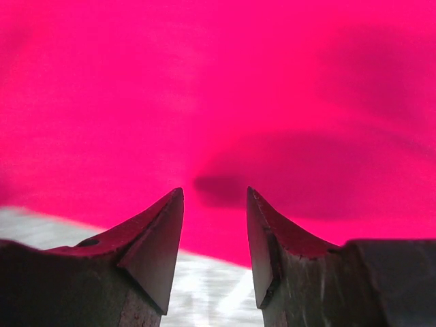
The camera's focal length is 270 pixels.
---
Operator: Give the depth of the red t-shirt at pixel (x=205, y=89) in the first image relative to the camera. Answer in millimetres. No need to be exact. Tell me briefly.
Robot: Approximately 141 mm.
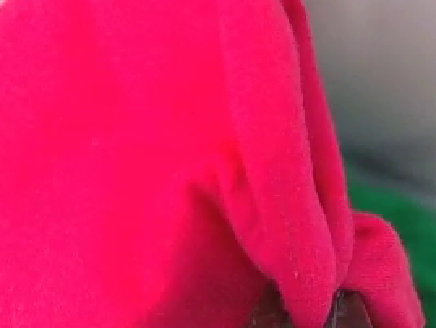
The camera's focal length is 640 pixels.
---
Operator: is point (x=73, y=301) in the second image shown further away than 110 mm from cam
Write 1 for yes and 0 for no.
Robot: 1
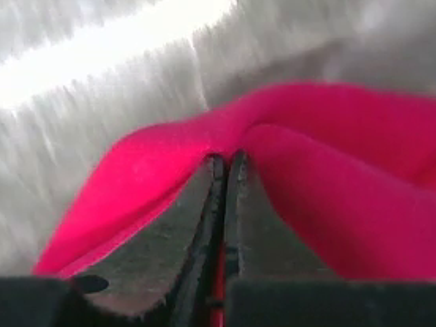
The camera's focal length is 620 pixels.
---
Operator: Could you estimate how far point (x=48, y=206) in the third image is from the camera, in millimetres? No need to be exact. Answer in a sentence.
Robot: I'd say 248 mm.
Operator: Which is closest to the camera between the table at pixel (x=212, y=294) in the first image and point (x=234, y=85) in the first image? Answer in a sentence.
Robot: Pretty sure it's point (x=234, y=85) in the first image.
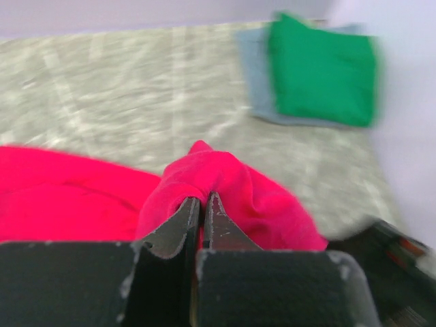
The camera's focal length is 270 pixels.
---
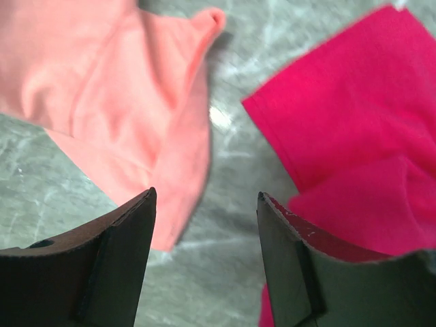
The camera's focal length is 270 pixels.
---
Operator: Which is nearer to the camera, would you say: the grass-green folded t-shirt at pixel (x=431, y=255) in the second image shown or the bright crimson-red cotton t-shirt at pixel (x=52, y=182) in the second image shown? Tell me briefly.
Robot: Should be the bright crimson-red cotton t-shirt.
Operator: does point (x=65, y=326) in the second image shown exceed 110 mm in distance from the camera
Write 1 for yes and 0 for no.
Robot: 1
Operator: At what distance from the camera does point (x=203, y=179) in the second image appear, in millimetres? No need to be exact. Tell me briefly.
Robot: Estimated at 157 mm.
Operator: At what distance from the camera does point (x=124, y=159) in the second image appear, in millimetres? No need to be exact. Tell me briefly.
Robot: Around 170 mm.
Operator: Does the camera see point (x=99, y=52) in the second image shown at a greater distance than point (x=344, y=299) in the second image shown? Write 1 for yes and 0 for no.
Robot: 1
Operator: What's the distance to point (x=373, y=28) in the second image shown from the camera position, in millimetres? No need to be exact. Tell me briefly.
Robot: Roughly 174 mm from the viewpoint.
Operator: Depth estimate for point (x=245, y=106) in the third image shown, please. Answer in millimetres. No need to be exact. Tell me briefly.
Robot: Around 176 mm.
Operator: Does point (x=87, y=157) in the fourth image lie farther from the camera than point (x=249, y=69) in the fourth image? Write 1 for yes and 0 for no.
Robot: 0
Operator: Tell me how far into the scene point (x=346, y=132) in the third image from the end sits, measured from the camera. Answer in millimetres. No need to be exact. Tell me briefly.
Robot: Depth: 178 mm.
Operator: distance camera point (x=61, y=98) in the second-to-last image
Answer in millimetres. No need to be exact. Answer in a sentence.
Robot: Its depth is about 434 mm.
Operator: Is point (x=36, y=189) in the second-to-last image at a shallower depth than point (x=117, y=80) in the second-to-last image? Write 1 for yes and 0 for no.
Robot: 1
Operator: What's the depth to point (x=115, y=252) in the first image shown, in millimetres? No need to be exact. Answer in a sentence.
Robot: I'd say 62 mm.
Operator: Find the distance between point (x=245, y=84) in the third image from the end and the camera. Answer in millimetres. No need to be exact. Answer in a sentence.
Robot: It's 215 mm away.
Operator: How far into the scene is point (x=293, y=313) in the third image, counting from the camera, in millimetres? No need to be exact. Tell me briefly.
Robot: Depth: 33 mm.
